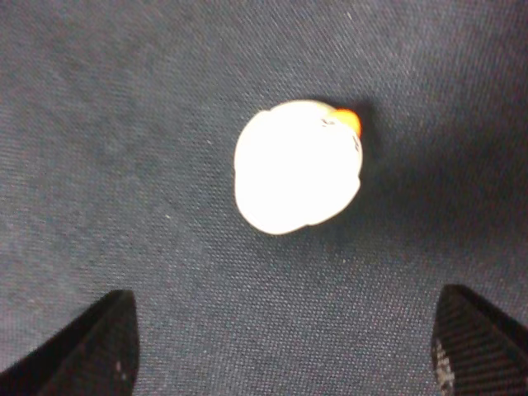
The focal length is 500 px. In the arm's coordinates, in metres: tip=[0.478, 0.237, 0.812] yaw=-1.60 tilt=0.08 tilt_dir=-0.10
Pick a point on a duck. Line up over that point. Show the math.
Duck: at (297, 165)
Spot straight below the gripper: (276, 232)
Offset right in the picture ~ 0.007 m
Offset up in the picture ~ 0.028 m
Picture right, in the arm's axes = (cos(yaw), sin(yaw)) = (cos(-1.60), sin(-1.60)) = (-0.029, -1.000)
Picture up, in the arm's axes = (-sin(yaw), cos(yaw)) = (1.000, -0.029)
Move = offset right * picture right + offset up * picture up = 0.007 * (-0.029, -1.000) + 0.028 * (1.000, -0.029) = (0.028, -0.008) m
New position = tip + move = (0.478, 0.237) + (0.028, -0.008) = (0.506, 0.229) m
Length of the move = sqrt(0.028**2 + (-0.008)**2) = 0.029 m
Already lined up (within 0.02 m)? 0.029 >= 0.02, so no
